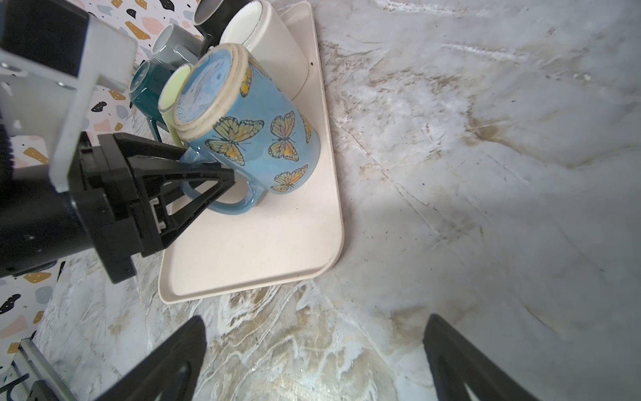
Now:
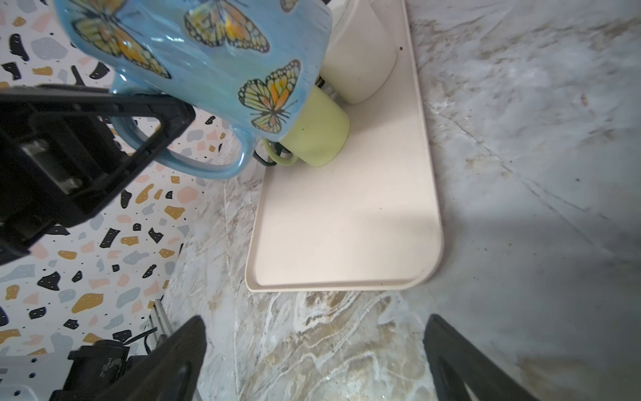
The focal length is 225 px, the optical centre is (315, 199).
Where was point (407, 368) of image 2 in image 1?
[319, 341]
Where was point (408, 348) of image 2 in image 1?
[320, 325]
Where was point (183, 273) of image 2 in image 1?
[67, 298]
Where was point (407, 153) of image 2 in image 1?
[317, 160]
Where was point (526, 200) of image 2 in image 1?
[396, 199]
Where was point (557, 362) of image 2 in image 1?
[411, 310]
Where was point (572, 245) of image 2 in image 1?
[420, 229]
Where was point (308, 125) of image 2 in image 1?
hidden
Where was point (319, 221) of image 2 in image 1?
[241, 223]
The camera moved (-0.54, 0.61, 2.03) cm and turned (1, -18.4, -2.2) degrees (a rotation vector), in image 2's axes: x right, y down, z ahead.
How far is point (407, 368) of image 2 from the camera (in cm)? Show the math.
In image 1: (319, 341)
Lens distortion: small, but non-square pixels can throw off triangulation
Depth by eye ≈ 15.3 cm
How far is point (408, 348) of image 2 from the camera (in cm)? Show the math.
In image 1: (320, 325)
Lens distortion: small, but non-square pixels can throw off triangulation
Depth by eye ≈ 15.7 cm
